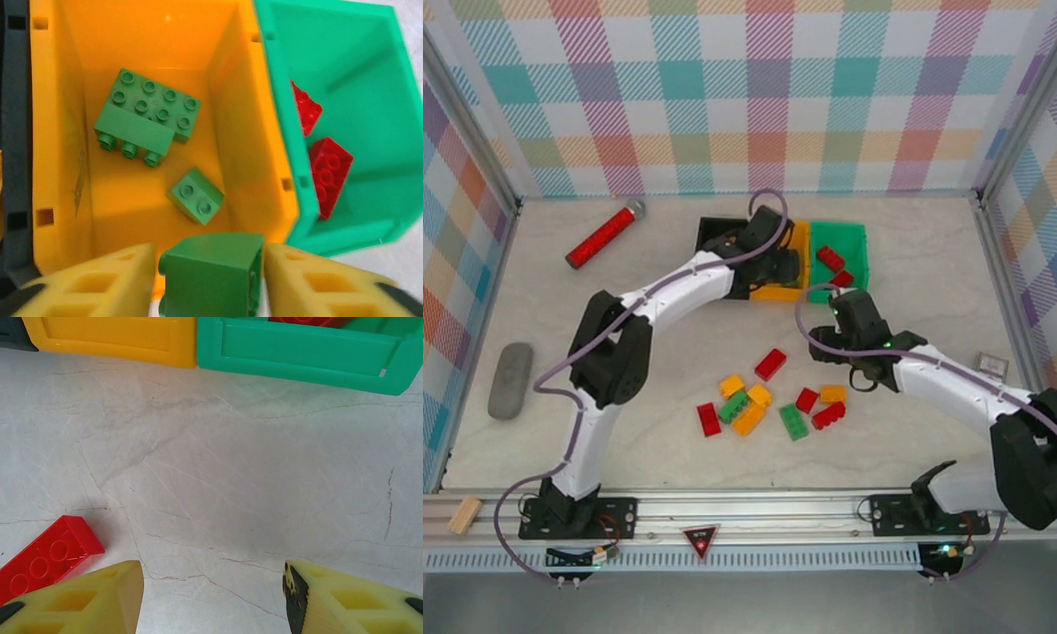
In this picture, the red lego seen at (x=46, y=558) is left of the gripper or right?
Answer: left
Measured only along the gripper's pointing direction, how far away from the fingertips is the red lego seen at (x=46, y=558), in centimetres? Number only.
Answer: 5.3
